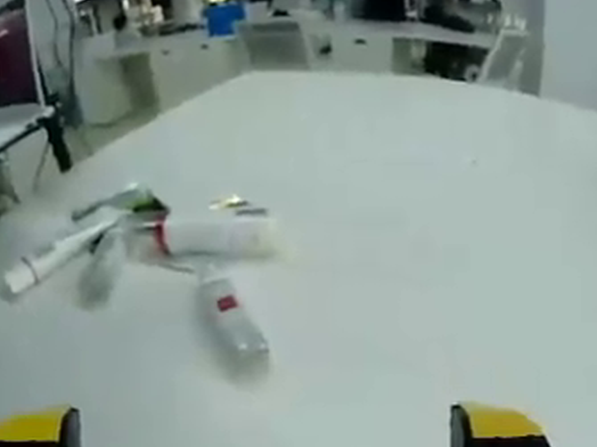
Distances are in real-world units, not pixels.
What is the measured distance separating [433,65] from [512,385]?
268.2 cm

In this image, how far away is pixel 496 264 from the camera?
0.347 metres

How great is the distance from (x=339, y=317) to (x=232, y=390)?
4.23 inches

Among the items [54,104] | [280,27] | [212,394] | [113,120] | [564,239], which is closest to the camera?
[212,394]

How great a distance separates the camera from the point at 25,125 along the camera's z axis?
522 mm

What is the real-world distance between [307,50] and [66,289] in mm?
1832

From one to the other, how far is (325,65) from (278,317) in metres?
2.199

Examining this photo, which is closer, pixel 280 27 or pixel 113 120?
pixel 280 27

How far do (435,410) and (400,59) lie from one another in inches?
94.99

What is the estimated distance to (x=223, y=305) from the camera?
0.286 metres

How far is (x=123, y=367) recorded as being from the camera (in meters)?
0.270

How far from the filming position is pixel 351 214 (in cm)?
43.6

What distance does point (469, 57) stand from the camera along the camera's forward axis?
7.564 ft

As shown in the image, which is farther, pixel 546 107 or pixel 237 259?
pixel 546 107

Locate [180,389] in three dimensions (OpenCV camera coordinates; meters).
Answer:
(-0.087, 0.124, 0.254)

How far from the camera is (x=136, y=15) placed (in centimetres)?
413.2

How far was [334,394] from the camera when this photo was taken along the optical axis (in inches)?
9.73

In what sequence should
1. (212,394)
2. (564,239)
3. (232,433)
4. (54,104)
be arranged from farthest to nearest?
(54,104) → (564,239) → (212,394) → (232,433)

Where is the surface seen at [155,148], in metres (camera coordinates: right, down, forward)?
(-0.270, -0.146, 0.677)

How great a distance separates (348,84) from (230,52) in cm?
172.4

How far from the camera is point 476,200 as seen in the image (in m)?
0.447

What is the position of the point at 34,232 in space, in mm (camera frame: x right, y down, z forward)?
(-391, 8, 463)

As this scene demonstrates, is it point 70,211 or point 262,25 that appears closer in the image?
point 70,211
